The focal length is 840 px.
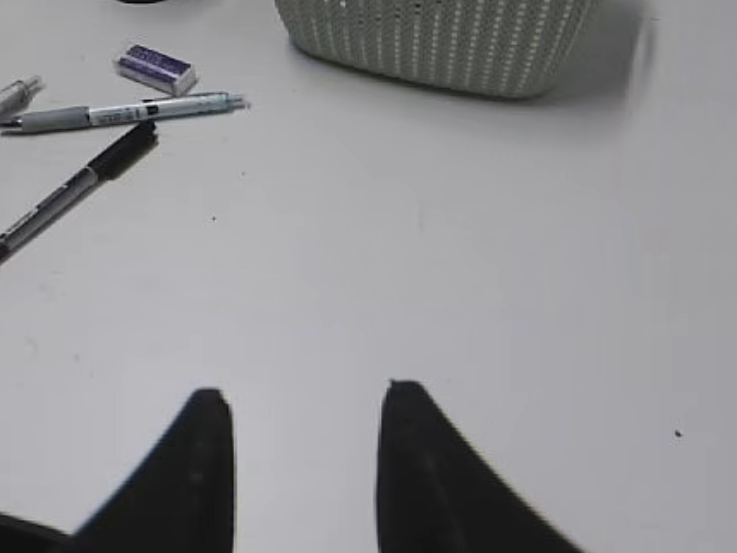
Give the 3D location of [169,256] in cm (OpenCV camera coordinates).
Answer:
(-10.2, -1.0, 42.7)

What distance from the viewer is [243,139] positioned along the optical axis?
18.90 inches

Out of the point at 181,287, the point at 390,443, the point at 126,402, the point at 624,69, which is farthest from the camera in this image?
the point at 624,69

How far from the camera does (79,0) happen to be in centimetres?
55.6

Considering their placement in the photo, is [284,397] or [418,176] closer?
[284,397]

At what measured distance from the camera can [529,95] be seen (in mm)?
502

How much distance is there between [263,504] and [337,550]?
3.6 centimetres

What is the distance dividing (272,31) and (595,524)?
35.7 cm

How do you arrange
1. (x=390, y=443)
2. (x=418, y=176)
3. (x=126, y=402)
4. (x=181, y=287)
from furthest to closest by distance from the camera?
(x=418, y=176)
(x=181, y=287)
(x=126, y=402)
(x=390, y=443)

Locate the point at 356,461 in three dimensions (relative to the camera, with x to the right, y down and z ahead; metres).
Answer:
(-0.005, 0.079, 0.361)

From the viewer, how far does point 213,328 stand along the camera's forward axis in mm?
401

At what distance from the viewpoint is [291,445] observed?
36.4cm

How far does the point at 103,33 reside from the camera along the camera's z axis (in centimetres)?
53.7

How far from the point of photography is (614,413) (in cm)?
37.7

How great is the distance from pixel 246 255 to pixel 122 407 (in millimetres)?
101

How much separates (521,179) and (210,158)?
0.17m

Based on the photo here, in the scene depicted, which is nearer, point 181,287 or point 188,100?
point 181,287

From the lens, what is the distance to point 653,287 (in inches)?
16.52

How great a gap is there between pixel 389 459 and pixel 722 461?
300 mm

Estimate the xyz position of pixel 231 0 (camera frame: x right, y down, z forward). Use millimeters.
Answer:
(-92, -184, 559)

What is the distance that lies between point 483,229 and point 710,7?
0.25m

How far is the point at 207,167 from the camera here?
46.6 centimetres

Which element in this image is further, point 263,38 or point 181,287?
point 263,38
